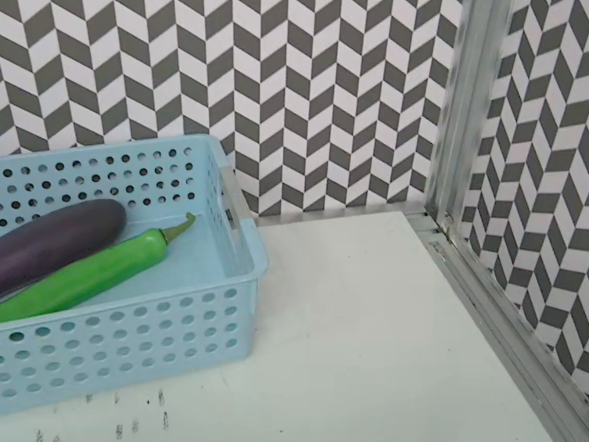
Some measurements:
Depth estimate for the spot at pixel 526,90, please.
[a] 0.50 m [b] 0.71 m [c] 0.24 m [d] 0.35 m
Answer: a
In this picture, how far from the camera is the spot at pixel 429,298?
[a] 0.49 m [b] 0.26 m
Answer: a
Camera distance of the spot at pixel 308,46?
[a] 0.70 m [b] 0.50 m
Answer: b
